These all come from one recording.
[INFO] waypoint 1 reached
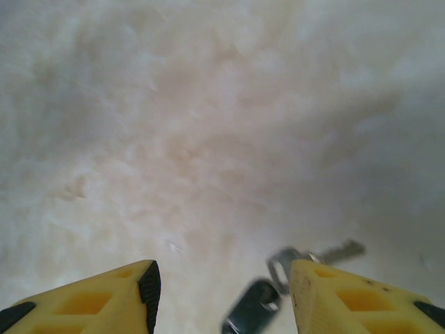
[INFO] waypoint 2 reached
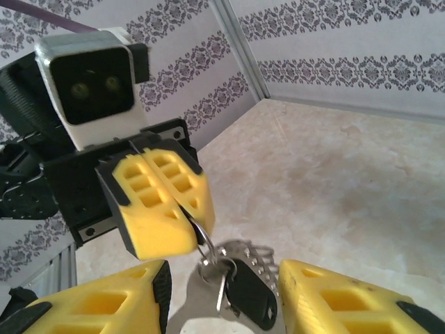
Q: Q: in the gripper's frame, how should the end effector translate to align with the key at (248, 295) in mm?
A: Move the gripper 12 mm to the right and 41 mm down.
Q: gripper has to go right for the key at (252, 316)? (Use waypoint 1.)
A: yes
